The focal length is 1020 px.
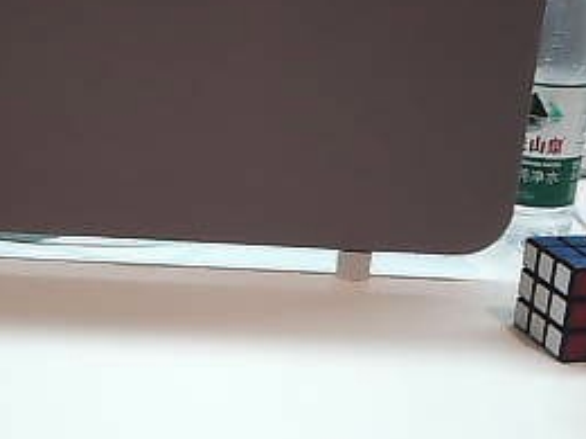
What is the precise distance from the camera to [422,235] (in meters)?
0.708

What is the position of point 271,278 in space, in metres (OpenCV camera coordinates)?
(-0.015, 0.041, 0.724)

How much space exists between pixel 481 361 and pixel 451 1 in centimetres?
22.3

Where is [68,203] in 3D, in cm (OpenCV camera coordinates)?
(-15.1, -1.1, 68.2)

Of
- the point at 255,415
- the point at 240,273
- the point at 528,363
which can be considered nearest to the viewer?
the point at 255,415

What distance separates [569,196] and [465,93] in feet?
0.764

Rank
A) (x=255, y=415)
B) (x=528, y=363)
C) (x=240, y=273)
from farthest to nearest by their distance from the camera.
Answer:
(x=240, y=273) > (x=528, y=363) > (x=255, y=415)

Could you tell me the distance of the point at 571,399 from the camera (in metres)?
0.578

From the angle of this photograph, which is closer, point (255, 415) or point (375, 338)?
point (255, 415)

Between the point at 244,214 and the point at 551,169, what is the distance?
29.2cm

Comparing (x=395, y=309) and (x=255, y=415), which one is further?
(x=395, y=309)

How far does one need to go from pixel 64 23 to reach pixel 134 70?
0.052m

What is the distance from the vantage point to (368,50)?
66.1 cm

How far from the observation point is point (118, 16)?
64.1 centimetres

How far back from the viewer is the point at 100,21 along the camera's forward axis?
2.105 feet

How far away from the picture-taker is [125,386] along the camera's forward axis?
548 mm

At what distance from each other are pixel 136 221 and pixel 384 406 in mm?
230

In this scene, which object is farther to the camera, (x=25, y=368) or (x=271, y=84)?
(x=271, y=84)

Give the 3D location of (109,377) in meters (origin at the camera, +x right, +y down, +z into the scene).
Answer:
(-0.102, 0.087, 0.558)

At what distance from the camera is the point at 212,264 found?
29.12 inches

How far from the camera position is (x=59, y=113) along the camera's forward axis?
25.98 inches

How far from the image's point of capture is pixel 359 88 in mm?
669

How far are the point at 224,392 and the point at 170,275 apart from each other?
177mm
